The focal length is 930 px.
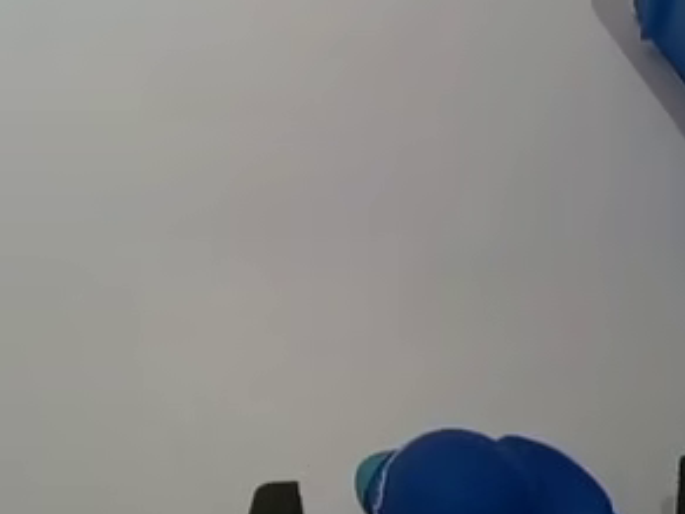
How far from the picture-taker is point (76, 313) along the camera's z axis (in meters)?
0.224

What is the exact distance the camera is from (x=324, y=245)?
229 mm

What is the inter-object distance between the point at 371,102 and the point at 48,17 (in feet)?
0.318

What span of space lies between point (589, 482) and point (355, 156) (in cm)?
10.8

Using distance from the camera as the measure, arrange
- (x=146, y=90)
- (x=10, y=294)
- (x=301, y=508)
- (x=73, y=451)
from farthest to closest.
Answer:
(x=146, y=90) > (x=10, y=294) > (x=73, y=451) > (x=301, y=508)

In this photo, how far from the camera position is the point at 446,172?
237 millimetres

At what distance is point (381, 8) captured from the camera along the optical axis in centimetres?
26.9

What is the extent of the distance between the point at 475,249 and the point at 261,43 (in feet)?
0.296

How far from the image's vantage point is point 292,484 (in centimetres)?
18.5

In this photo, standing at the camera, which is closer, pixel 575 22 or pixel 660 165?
pixel 660 165

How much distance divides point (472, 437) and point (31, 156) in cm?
14.9

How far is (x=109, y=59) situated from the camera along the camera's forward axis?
0.262 m

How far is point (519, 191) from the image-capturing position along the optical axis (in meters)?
0.231

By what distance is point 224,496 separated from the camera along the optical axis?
0.199 m

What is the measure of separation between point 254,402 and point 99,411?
1.33 inches

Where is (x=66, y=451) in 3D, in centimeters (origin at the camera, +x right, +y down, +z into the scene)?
(-5.8, 4.1, 20.8)

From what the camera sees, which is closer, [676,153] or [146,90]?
[676,153]

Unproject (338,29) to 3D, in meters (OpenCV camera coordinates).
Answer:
(-0.001, -0.066, 0.265)

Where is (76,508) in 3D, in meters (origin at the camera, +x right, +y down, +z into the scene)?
(-0.054, 0.051, 0.201)

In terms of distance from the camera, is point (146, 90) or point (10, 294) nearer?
point (10, 294)

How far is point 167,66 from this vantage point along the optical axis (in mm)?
260

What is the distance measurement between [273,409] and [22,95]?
0.115 metres

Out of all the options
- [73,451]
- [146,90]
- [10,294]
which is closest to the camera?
[73,451]
